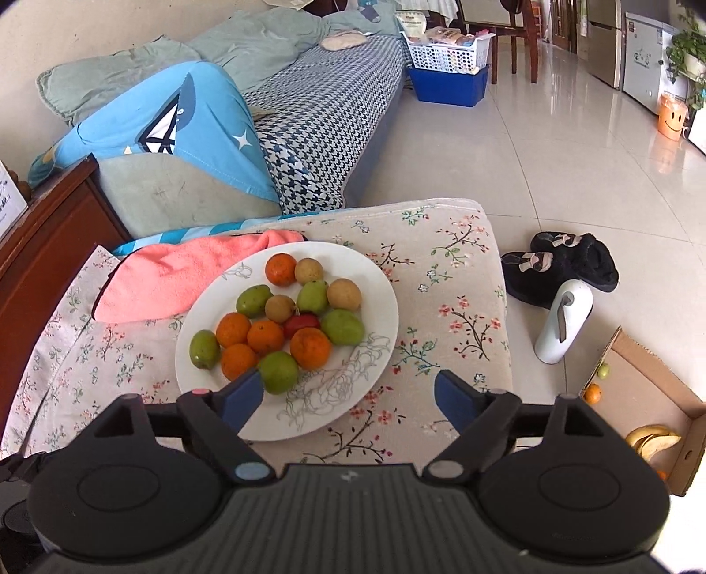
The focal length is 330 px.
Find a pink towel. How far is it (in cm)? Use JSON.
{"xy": [160, 280], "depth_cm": 34.8}
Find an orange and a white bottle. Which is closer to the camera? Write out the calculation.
Orange: at (309, 347), depth: about 24.0 cm
White bottle: at (572, 305), depth: about 41.7 cm
Compare the depths: 24.0 < 41.7
Closer: orange
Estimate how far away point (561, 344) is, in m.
0.48
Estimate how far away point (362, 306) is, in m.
0.28
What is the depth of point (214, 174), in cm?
39.1
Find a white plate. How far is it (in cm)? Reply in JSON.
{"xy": [324, 393], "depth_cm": 23.5}
